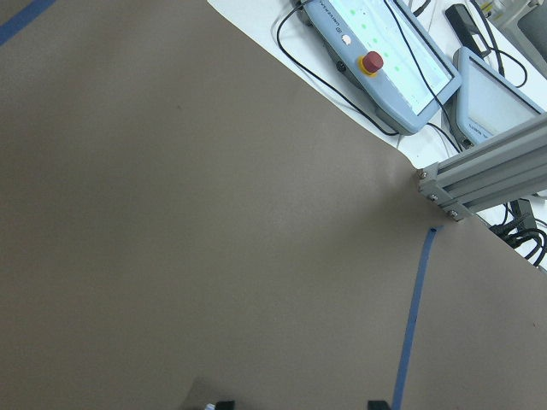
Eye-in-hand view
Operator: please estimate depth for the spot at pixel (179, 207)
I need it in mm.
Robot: About 291 mm.
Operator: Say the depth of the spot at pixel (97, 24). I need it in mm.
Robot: About 304 mm.
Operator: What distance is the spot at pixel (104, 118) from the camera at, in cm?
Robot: About 28.4 cm.
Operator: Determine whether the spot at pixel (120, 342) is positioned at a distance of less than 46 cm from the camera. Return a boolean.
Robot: True
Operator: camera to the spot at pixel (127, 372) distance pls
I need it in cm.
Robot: About 24.0 cm.
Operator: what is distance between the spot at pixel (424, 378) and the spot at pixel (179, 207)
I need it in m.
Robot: About 0.260 m.
